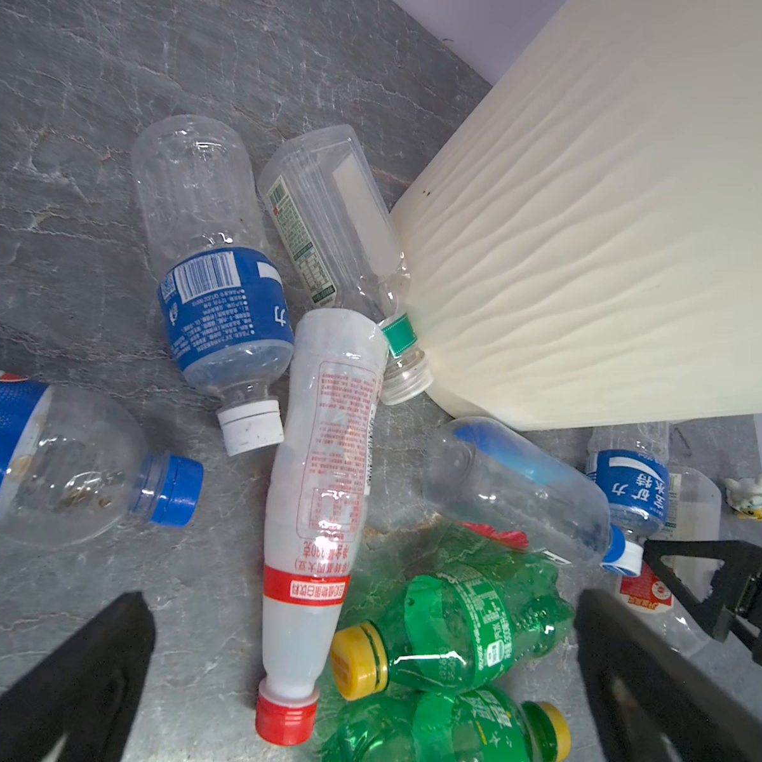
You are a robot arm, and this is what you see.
Are both of these false from the camera's view: 'the green bottle @ (475, 726) is left of the gripper' and 'the gripper is right of the green bottle @ (475, 726)'?
yes
If the image were flipped top-to-bottom, would the green bottle @ (475, 726) lie to the right or left of the white cap @ (251, 424)?
right
If you convert top-origin pixel y to y-up coordinates using y' = height - y, which has the smaller y', the green bottle @ (475, 726) or the white cap @ (251, 424)?
the green bottle
To drag a selection box from the center of the green bottle @ (475, 726) to the center of the white cap @ (251, 424) in top-origin pixel coordinates, would the y displacement be negative or positive?
negative
